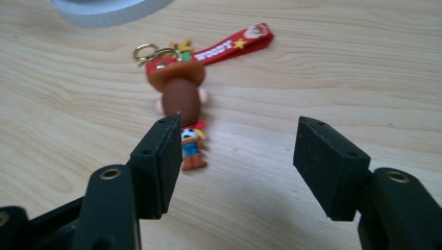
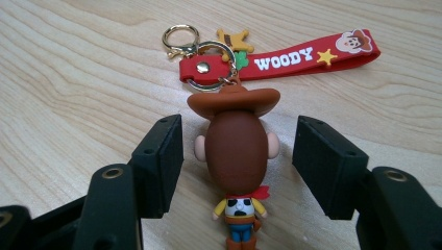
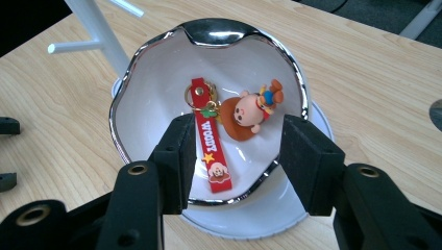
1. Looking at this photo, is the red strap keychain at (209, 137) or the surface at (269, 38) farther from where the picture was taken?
red strap keychain at (209, 137)
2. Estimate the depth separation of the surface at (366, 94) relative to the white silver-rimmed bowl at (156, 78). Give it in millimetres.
45
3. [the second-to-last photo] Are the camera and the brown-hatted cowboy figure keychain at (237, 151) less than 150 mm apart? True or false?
true
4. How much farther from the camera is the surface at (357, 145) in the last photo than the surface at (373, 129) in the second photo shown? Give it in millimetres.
94
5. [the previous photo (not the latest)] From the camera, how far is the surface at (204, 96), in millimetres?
89
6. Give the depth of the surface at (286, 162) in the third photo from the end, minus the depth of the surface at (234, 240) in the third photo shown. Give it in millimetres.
-43
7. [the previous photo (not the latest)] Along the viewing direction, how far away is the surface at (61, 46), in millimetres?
146
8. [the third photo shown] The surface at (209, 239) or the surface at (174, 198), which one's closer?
surface at (174, 198)
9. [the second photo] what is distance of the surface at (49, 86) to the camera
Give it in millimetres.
134
